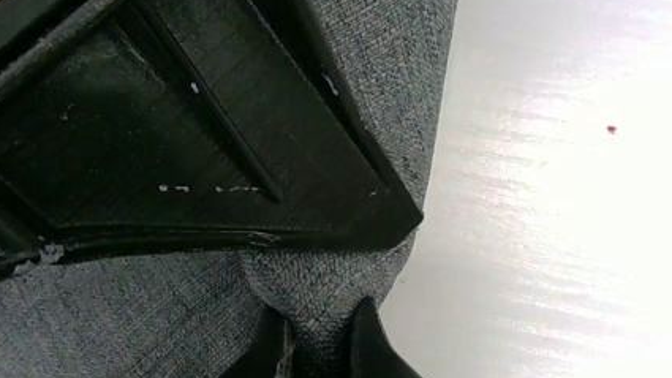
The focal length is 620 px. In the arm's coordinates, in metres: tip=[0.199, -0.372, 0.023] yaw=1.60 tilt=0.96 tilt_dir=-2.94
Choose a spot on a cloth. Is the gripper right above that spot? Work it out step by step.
Cloth: at (119, 339)
Where the gripper would land: (322, 312)
Offset right in the image ≈ -0.063 m
Offset up in the image ≈ -0.009 m
Image right, in the arm's axes = (cos(yaw), sin(yaw)) = (cos(1.60), sin(1.60)) = (-0.029, 1.000)
Image up, in the arm's axes = (-sin(yaw), cos(yaw)) = (-1.000, -0.029)
Move = offset right * image right + offset up * image up = -0.063 * (-0.029, 1.000) + (-0.009) * (-1.000, -0.029) = (0.011, -0.063) m
New position = tip + move = (0.199, -0.372) + (0.011, -0.063) = (0.210, -0.435) m
Length of the move = sqrt(0.011^2 + (-0.063)^2) = 0.064 m
Lined up (within 0.02 m)? 0.064 >= 0.02, so no
